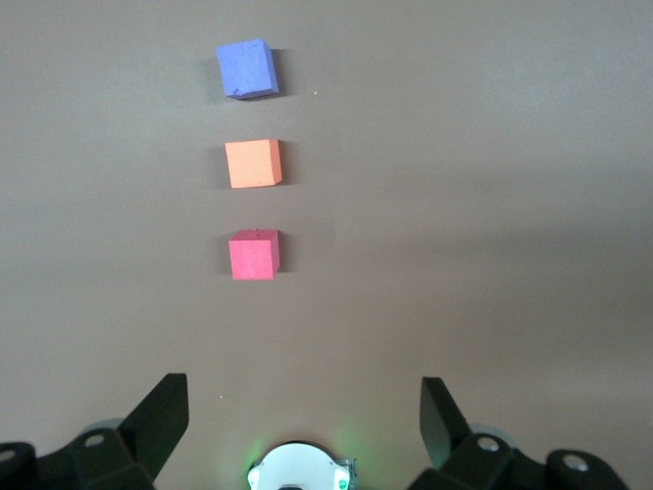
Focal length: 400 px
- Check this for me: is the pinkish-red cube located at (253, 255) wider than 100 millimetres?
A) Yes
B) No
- B
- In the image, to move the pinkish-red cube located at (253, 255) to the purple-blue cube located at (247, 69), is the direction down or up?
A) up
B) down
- A
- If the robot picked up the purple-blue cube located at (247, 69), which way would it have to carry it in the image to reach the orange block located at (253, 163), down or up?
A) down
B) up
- A
